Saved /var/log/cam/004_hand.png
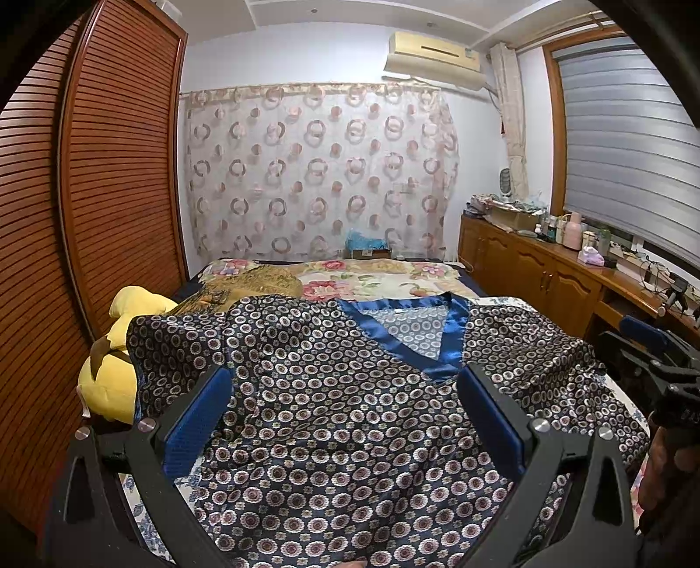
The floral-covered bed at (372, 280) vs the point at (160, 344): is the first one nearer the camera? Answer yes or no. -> no
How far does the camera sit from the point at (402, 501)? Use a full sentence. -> The distance between the lens and the point at (402, 501) is 172 mm.
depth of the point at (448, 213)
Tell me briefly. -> The point at (448, 213) is at a depth of 2200 mm.
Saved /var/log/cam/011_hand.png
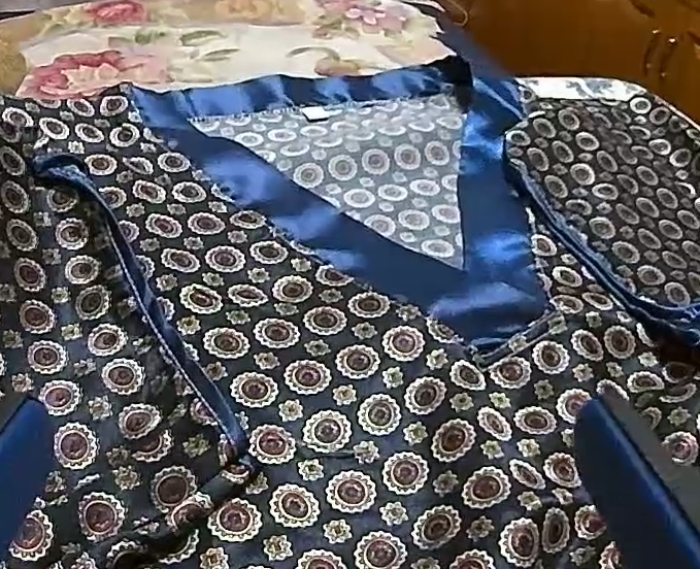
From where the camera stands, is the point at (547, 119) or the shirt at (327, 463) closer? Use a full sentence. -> Between the point at (547, 119) and the shirt at (327, 463), the one that comes first in depth is the shirt at (327, 463).
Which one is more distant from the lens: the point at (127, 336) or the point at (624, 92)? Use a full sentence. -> Depth comparison of the point at (127, 336) and the point at (624, 92): the farther is the point at (624, 92).
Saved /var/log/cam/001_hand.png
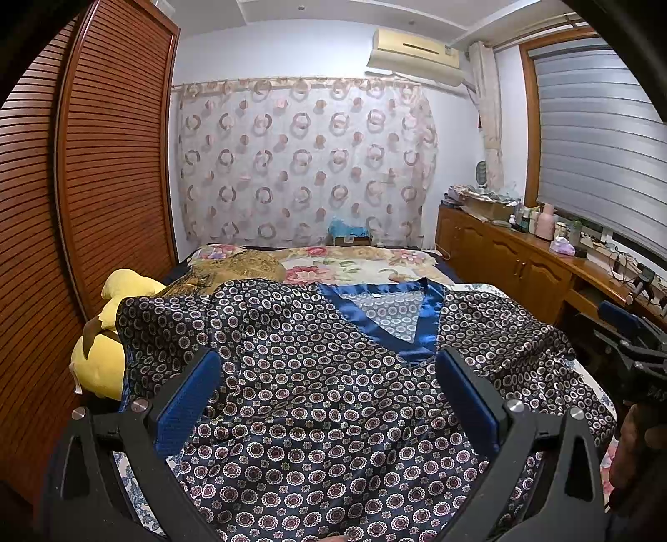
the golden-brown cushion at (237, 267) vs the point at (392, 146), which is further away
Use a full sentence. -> In terms of distance to the camera, between the golden-brown cushion at (237, 267) and the point at (392, 146) the larger belongs to the point at (392, 146).
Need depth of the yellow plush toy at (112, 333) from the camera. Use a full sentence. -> The yellow plush toy at (112, 333) sits 418 mm from the camera.
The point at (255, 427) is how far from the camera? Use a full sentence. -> As far as I can tell, the point at (255, 427) is 205 mm from the camera.
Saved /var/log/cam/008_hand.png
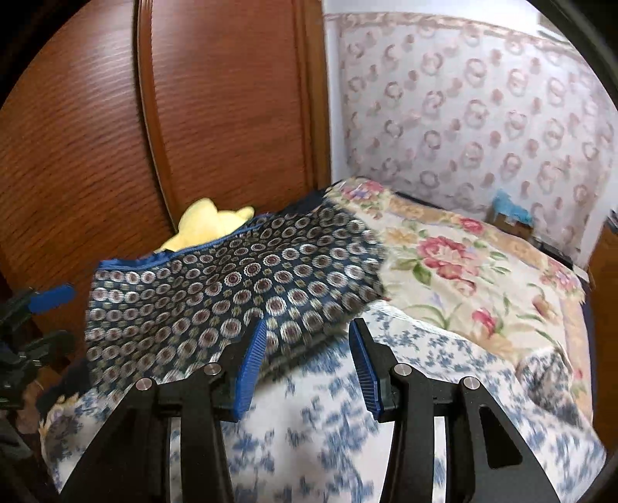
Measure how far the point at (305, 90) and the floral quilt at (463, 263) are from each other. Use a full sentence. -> The straight-line distance between the point at (305, 90) and the floral quilt at (463, 263) is 995 mm.
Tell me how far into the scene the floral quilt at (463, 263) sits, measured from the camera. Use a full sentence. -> The range from the camera to the floral quilt at (463, 263) is 718 mm.
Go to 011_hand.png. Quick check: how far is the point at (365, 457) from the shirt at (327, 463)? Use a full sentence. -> A string stretched from the point at (365, 457) to the shirt at (327, 463) would measure 13 mm.
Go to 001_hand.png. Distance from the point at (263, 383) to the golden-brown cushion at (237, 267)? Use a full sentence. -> The vector from the golden-brown cushion at (237, 267) to the point at (263, 383) has a length of 264 mm.
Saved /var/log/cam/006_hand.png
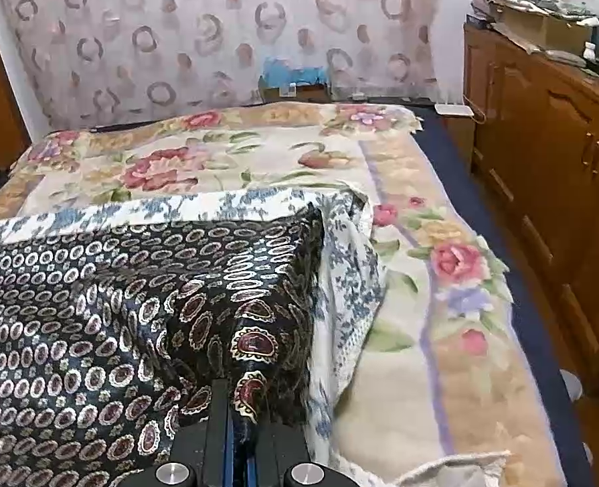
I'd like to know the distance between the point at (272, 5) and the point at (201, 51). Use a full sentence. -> The point at (272, 5) and the point at (201, 51) sit about 440 mm from each other.
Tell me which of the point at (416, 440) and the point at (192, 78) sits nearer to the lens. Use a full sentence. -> For the point at (416, 440) versus the point at (192, 78), closer to the camera is the point at (416, 440).
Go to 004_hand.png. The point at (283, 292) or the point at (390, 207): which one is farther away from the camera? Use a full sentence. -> Of the point at (283, 292) and the point at (390, 207), the one farther from the camera is the point at (390, 207).
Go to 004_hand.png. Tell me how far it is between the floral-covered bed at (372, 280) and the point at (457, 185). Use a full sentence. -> The estimated distance from the point at (457, 185) to the floral-covered bed at (372, 280) is 1431 mm.
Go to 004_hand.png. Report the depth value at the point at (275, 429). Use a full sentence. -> As far as I can tell, the point at (275, 429) is 245 mm from the camera.
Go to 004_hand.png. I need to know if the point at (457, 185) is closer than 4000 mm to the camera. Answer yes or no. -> yes
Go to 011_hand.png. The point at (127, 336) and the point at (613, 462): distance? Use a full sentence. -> Going straight from the point at (127, 336) to the point at (613, 462) covers 179 mm.
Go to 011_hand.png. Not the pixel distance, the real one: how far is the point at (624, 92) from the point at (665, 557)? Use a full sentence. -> In the real scene, the point at (624, 92) and the point at (665, 557) are separated by 501 mm, point to point.
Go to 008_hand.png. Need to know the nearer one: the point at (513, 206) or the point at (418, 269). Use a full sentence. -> Between the point at (513, 206) and the point at (418, 269), the one closer to the camera is the point at (418, 269).
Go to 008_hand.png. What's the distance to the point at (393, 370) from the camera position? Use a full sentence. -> In camera coordinates, the point at (393, 370) has a depth of 76 mm.
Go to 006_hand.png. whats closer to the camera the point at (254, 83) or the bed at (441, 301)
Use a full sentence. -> Out of the point at (254, 83) and the bed at (441, 301), closest to the camera is the bed at (441, 301).
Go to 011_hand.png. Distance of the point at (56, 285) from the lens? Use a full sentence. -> Along the camera's viewing axis, the point at (56, 285) is 231 mm out.
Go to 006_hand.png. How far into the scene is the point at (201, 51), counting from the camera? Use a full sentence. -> The point at (201, 51) appears at a camera distance of 1943 mm.
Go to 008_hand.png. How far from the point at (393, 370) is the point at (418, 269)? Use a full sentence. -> The real-world distance between the point at (418, 269) and the point at (393, 370) is approximately 697 mm.
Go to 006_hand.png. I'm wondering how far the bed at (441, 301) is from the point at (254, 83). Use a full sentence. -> A straight line from the point at (254, 83) to the bed at (441, 301) would be 1738 mm long.
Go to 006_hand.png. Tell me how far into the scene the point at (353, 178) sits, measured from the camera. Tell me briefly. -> The point at (353, 178) is at a depth of 984 mm.
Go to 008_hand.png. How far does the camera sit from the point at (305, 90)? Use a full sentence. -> Along the camera's viewing axis, the point at (305, 90) is 913 mm out.
